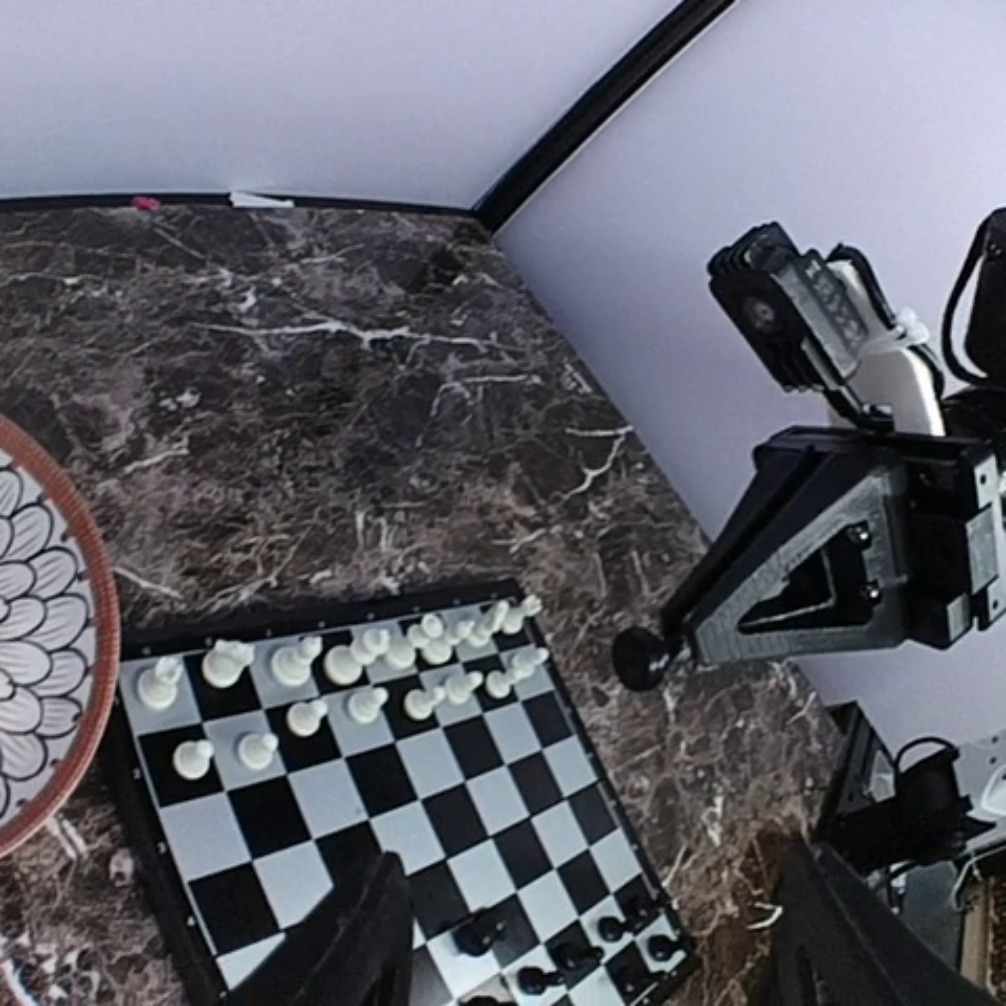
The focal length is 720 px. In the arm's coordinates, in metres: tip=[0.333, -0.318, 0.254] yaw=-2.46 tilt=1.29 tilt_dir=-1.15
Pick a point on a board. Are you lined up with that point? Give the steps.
Board: at (497, 807)
Where the gripper would land, going straight down: (197, 954)
Error right in the picture: about 0.141 m
Error up in the picture: about 0.111 m
Picture right, in the arm's axes = (cos(yaw), sin(yaw)) = (cos(-2.46), sin(-2.46)) = (-0.777, -0.630)
Picture up, in the arm's axes = (-sin(yaw), cos(yaw)) = (0.630, -0.777)
Move = error right * picture right + error up * picture up = 0.141 * (-0.777, -0.630) + 0.111 * (0.630, -0.777) = (-0.040, -0.175) m
Goal = tip + move = (0.333, -0.318) + (-0.040, -0.175) = (0.293, -0.493) m
Length of the move = sqrt((-0.040)^2 + (-0.175)^2) = 0.180 m
Lined up (within 0.02 m)? 0.180 >= 0.02, so no
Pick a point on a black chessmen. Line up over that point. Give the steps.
Black chessmen: at (535, 979)
Where the gripper would land, going straight down: (197, 954)
Error right in the picture: about 0.165 m
Error up in the picture: about 0.019 m (as if seen from straight overhead; perspective puts the point's pixel below the landing spot)
Picture right, in the arm's axes = (cos(yaw), sin(yaw)) = (cos(-2.46), sin(-2.46)) = (-0.777, -0.630)
Picture up, in the arm's axes = (-sin(yaw), cos(yaw)) = (0.630, -0.777)
Move = error right * picture right + error up * picture up = 0.165 * (-0.777, -0.630) + 0.019 * (0.630, -0.777) = (-0.116, -0.119) m
Goal = tip + move = (0.333, -0.318) + (-0.116, -0.119) = (0.217, -0.437) m
Length of the move = sqrt((-0.116)^2 + (-0.119)^2) = 0.166 m
Lined up to begin with (within 0.02 m)? 0.166 >= 0.02, so no
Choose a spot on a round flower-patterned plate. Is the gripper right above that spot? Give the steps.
Round flower-patterned plate: at (22, 602)
Where the gripper would land, going straight down: (197, 954)
Error right in the picture: about -0.116 m
Error up in the picture: about 0.113 m
Picture right, in the arm's axes = (cos(yaw), sin(yaw)) = (cos(-2.46), sin(-2.46)) = (-0.777, -0.630)
Picture up, in the arm's axes = (-sin(yaw), cos(yaw)) = (0.630, -0.777)
Move = error right * picture right + error up * picture up = -0.116 * (-0.777, -0.630) + 0.113 * (0.630, -0.777) = (0.161, -0.015) m
Goal = tip + move = (0.333, -0.318) + (0.161, -0.015) = (0.494, -0.333) m
Length of the move = sqrt(0.161^2 + (-0.015)^2) = 0.162 m
Lined up (within 0.02 m)? 0.162 >= 0.02, so no
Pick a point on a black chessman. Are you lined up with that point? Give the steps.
Black chessman: at (478, 933)
Where the gripper would land, going straight down: (197, 954)
Error right in the picture: about 0.126 m
Error up in the picture: about 0.038 m
Picture right, in the arm's axes = (cos(yaw), sin(yaw)) = (cos(-2.46), sin(-2.46)) = (-0.777, -0.630)
Picture up, in the arm's axes = (-sin(yaw), cos(yaw)) = (0.630, -0.777)
Move = error right * picture right + error up * picture up = 0.126 * (-0.777, -0.630) + 0.038 * (0.630, -0.777) = (-0.074, -0.109) m
Goal = tip + move = (0.333, -0.318) + (-0.074, -0.109) = (0.259, -0.427) m
Length of the move = sqrt((-0.074)^2 + (-0.109)^2) = 0.132 m
Lined up (within 0.02 m)? 0.132 >= 0.02, so no
